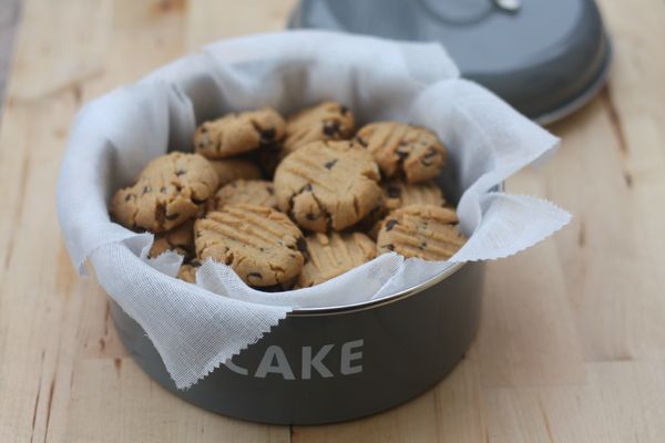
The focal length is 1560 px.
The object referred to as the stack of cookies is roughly 160mm long.
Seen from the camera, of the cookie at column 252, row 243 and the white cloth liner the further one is the white cloth liner.
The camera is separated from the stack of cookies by 760mm.
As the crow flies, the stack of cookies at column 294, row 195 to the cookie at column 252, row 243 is 42mm.
